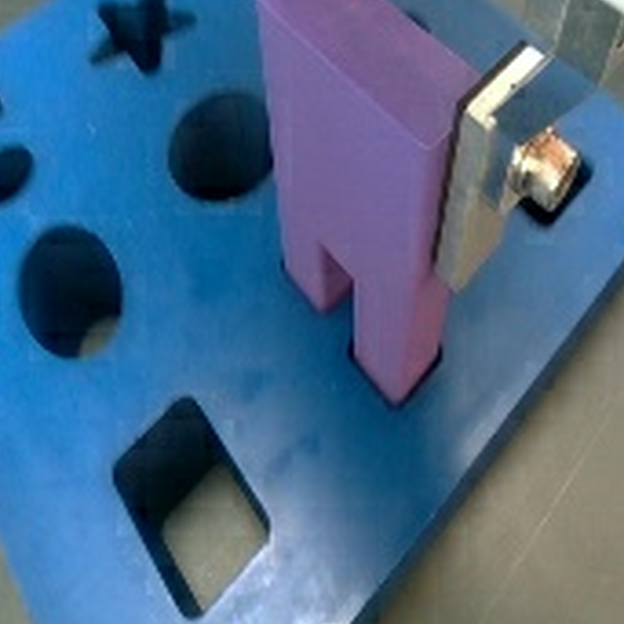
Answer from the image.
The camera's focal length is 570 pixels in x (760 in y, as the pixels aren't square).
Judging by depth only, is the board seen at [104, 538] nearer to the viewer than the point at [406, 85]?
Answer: no
